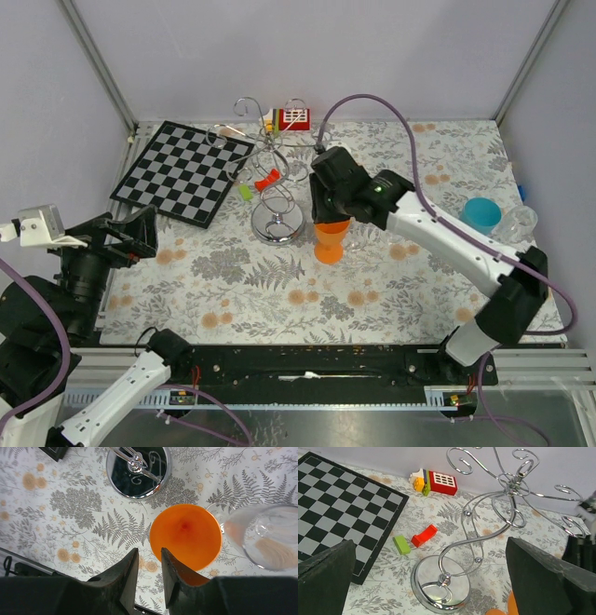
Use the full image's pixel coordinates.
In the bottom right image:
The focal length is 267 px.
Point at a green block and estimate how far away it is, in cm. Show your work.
Position in the image: (401, 544)
Edge pixels: (397, 536), (406, 554)
Apparent size = sqrt((406 - 397)^2 + (554 - 536)^2) = 20 px
Physical size ≈ 5.1 cm
Depth = focal length * physical size / apparent size = 267 * 5.1 / 20 = 68.1 cm
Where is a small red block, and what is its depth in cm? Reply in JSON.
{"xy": [424, 535], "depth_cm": 70.3}
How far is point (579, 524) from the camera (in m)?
1.061
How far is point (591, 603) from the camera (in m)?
0.069
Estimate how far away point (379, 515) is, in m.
0.679
